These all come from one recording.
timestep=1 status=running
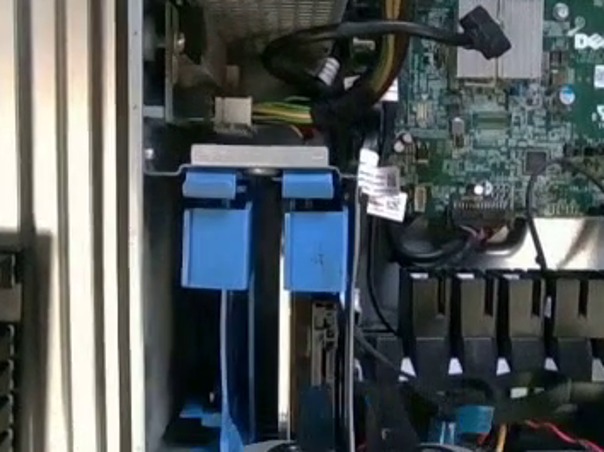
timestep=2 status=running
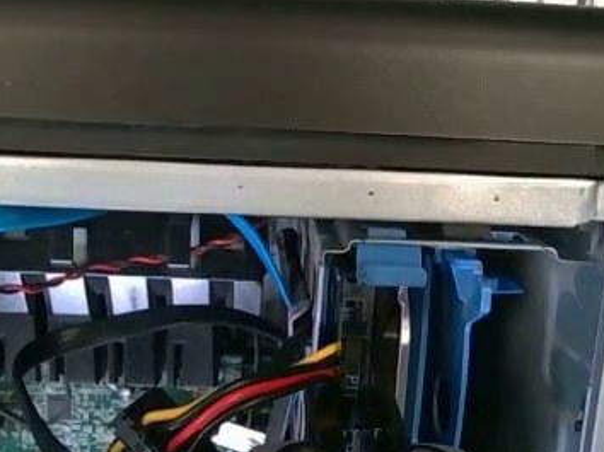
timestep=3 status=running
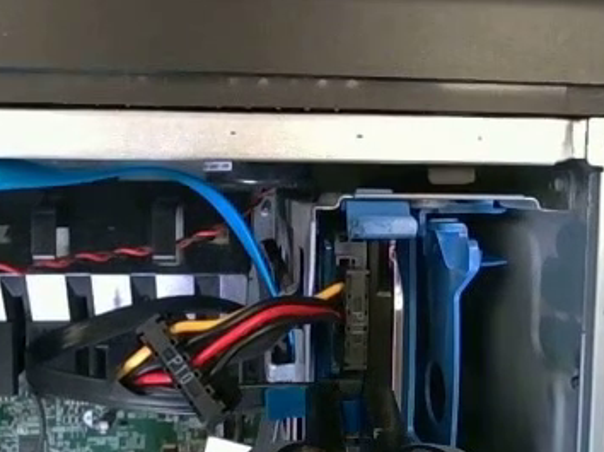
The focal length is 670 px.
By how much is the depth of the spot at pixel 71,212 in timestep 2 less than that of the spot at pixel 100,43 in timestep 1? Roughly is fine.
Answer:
21 cm
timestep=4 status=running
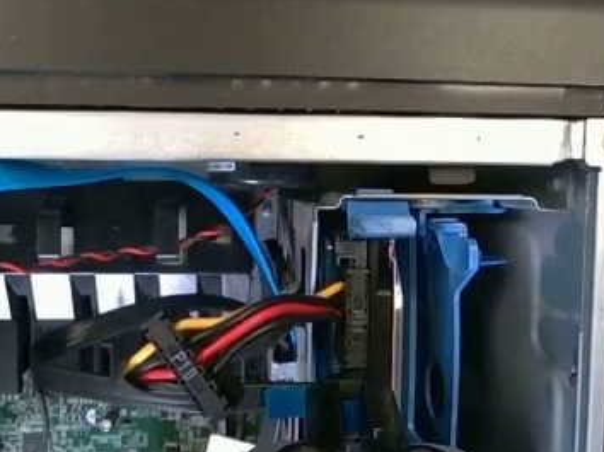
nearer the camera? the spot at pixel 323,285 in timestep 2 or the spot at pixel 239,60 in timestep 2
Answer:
The spot at pixel 239,60 in timestep 2
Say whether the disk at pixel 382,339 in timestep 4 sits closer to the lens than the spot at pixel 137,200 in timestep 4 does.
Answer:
Yes
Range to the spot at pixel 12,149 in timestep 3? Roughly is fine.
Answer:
14 cm
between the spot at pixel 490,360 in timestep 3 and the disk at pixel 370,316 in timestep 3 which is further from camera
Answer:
The spot at pixel 490,360 in timestep 3
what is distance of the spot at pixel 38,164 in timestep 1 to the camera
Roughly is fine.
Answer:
37 cm
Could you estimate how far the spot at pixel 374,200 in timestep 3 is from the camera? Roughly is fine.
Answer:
17 cm
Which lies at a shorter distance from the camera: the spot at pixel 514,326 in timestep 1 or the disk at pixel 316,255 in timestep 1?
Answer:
The disk at pixel 316,255 in timestep 1
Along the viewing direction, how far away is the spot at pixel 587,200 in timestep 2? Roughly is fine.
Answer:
15 cm
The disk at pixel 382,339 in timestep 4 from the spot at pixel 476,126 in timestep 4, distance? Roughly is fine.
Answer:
6 cm
